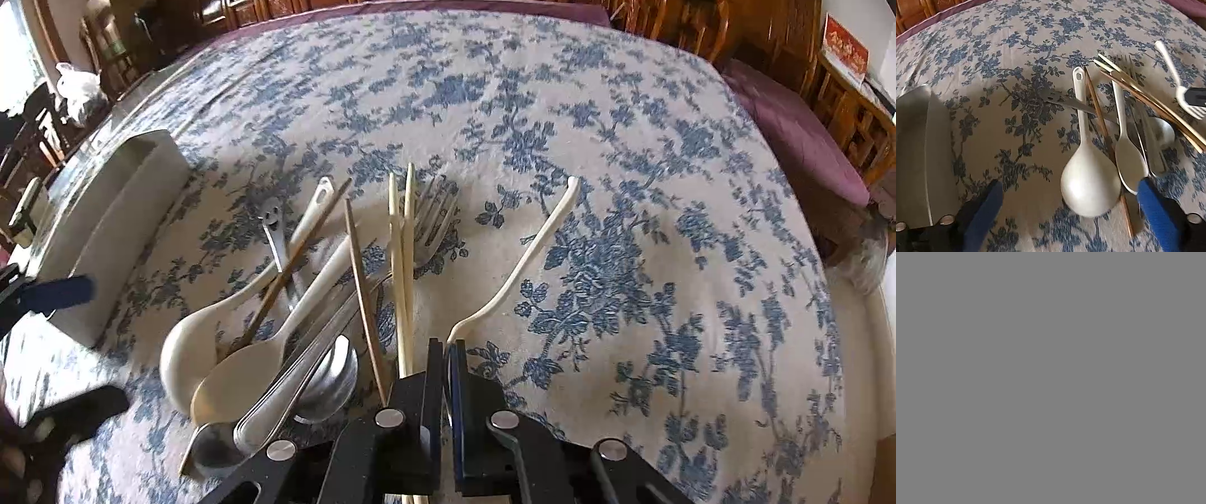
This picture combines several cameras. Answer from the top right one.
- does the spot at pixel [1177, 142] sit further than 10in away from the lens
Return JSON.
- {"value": false}
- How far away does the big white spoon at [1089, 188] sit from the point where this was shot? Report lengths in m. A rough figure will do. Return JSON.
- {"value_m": 0.15}
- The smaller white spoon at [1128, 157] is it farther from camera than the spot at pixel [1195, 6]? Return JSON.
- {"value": false}
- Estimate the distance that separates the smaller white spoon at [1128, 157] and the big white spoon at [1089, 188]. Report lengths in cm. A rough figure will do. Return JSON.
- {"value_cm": 6}
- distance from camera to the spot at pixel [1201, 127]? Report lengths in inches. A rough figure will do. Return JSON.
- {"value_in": 7}
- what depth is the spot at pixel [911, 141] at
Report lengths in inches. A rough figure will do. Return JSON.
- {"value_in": 8}
